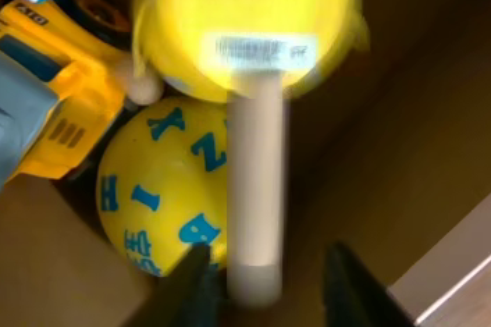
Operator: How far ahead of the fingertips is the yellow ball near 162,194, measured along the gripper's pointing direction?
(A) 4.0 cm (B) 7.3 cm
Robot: (A) 4.0 cm
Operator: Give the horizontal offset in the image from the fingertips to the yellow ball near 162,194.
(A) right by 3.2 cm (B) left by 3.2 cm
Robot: (B) left by 3.2 cm
